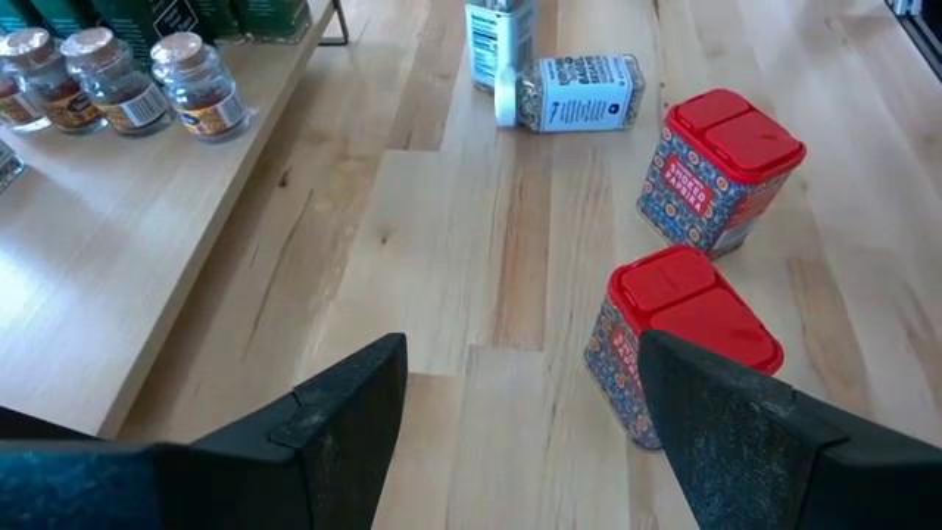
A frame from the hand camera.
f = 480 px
To keep away from the small jar at (192, 72), should the gripper head left or head right?
=> right
As pictured, are the gripper fingers to the right or the left of the cork-topped jar at (34, 61)?
=> right
Need to move the gripper toward the red paprika tin at (727, 155) — which way sideways should it go?
=> right
